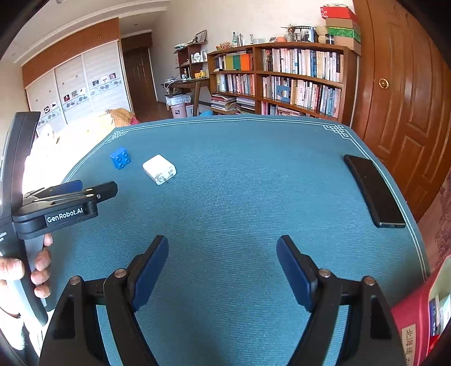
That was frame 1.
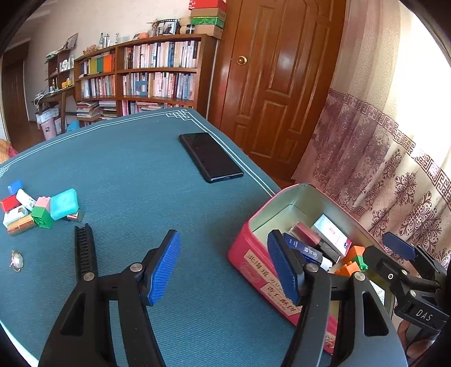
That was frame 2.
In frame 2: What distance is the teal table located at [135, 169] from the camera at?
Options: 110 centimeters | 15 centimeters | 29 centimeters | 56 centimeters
29 centimeters
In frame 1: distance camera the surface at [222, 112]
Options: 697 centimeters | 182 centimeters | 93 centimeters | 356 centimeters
182 centimeters
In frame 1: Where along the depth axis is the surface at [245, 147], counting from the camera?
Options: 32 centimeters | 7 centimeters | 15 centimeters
32 centimeters
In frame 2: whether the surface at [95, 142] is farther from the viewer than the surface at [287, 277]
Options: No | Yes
Yes
